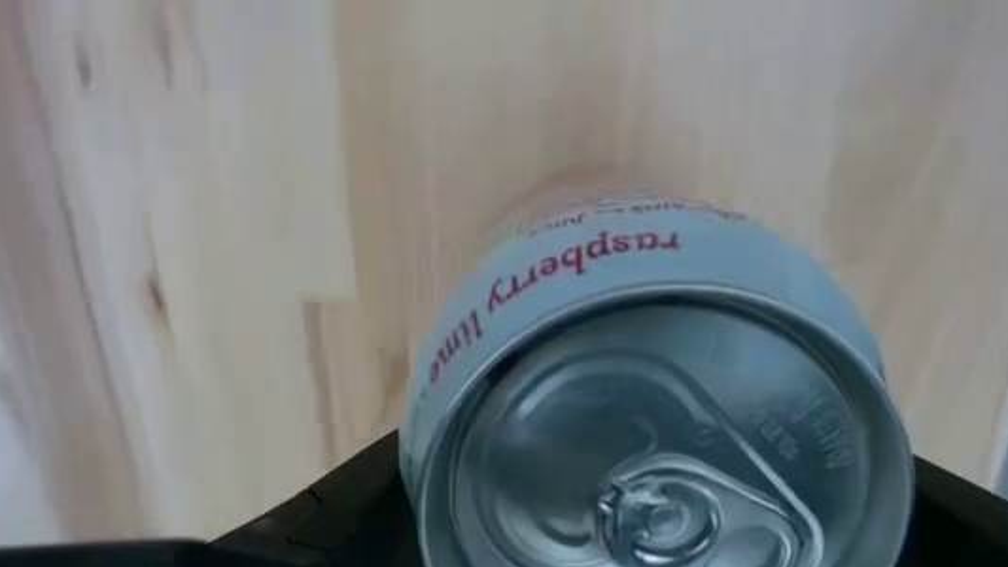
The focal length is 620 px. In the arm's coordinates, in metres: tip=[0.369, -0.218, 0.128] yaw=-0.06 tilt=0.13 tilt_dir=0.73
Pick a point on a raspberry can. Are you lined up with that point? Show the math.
Raspberry can: at (653, 471)
Going straight down, the gripper lands at: (635, 447)
Gap right in the picture ≈ -0.005 m, ignoring height (the point only appears right of the landing spot because of the viewpoint)
Gap up in the picture ≈ 0.012 m, ignoring height (the point only appears below the landing spot because of the viewpoint)
Picture right, in the arm's axes = (cos(yaw), sin(yaw)) = (cos(-0.06), sin(-0.06)) = (0.998, -0.060)
Picture up, in the arm's axes = (-sin(yaw), cos(yaw)) = (0.060, 0.998)
Move = gap right * picture right + gap up * picture up = -0.005 * (0.998, -0.060) + 0.012 * (0.060, 0.998) = (-0.004, 0.012) m
Target = tip + move = (0.369, -0.218) + (-0.004, 0.012) = (0.365, -0.206) m
Length of the move = sqrt((-0.004)^2 + 0.012^2) = 0.013 m
Lined up (within 0.02 m)? 0.013 < 0.02, so yes
